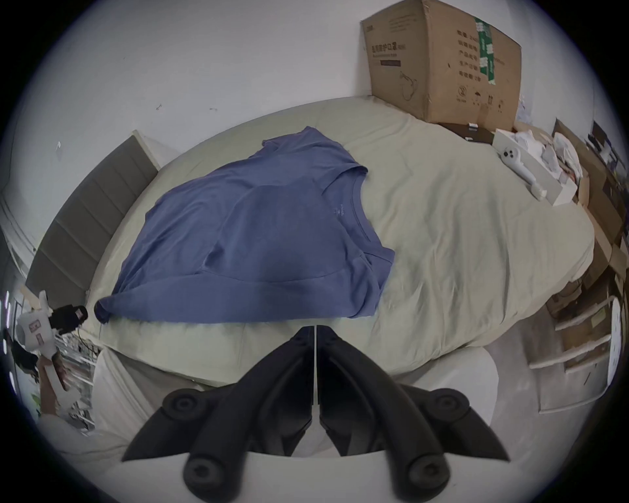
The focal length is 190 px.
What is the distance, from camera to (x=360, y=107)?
0.61m

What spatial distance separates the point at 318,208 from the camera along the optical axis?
0.27 meters

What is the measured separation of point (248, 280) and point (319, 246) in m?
0.10

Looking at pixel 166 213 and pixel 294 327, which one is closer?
pixel 294 327

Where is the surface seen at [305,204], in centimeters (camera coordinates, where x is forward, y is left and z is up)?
(27.3, 1.4, 7.1)

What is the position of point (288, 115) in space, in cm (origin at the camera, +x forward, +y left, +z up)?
(70.0, 11.7, 62.3)

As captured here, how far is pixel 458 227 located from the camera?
0.21 metres

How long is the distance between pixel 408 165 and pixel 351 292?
0.944 ft

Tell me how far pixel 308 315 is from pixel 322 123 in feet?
2.01

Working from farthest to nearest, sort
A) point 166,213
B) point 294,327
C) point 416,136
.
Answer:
point 166,213
point 416,136
point 294,327

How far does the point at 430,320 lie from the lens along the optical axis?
0.526 feet

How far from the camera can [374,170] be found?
31.8 centimetres

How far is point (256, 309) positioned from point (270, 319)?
21 mm

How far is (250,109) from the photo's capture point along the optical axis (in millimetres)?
829

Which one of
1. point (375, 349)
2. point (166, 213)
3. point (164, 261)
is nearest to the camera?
point (375, 349)

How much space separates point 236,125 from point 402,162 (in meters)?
1.04

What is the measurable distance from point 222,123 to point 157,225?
841 mm

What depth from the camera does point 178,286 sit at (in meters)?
0.23

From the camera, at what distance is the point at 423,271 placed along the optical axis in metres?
0.19

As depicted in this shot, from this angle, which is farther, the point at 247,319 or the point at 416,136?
the point at 416,136

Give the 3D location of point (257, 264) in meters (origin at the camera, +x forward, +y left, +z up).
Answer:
(0.223, 0.070, -0.016)

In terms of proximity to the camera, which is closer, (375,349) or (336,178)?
(375,349)

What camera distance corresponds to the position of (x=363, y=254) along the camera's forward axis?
20.6cm
